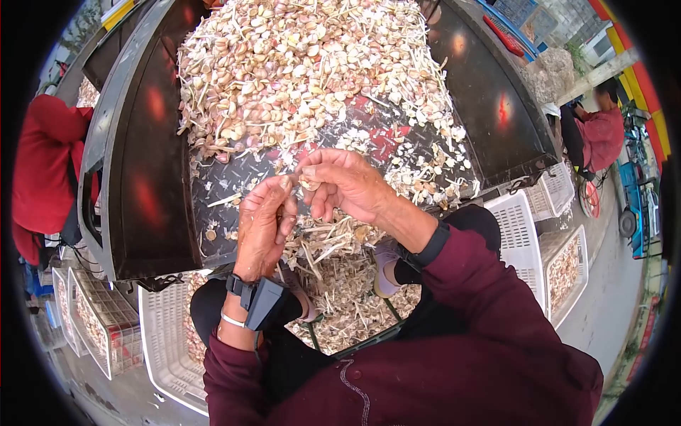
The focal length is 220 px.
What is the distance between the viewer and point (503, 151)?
359 millimetres

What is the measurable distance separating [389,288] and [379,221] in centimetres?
44.4

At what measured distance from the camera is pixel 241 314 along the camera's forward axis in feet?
0.77

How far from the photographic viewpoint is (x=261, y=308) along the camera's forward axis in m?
0.22

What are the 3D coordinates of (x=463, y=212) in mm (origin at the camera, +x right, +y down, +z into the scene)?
(212, 3, 348)

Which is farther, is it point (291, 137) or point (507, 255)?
point (507, 255)

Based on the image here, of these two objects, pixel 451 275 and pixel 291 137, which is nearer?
pixel 451 275

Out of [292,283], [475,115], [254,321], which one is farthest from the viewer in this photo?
[292,283]

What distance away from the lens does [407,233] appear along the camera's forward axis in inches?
11.05

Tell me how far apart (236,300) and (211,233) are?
0.20 meters

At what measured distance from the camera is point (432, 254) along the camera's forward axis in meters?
0.28

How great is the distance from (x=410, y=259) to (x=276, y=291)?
199 mm

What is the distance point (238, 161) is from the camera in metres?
0.41

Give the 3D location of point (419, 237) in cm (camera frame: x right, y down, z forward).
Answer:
(9.9, 3.6, 27.5)

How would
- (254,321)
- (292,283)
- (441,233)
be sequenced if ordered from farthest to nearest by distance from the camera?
1. (292,283)
2. (441,233)
3. (254,321)

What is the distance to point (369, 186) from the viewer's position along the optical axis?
257 mm

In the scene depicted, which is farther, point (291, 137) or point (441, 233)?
point (291, 137)

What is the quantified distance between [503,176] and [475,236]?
223 millimetres

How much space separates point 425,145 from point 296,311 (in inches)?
22.08

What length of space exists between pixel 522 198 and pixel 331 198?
71.2 cm

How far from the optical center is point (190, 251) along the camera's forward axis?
1.112 ft

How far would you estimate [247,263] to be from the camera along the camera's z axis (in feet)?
0.80

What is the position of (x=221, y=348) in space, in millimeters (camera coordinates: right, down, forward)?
(-165, 185, 216)
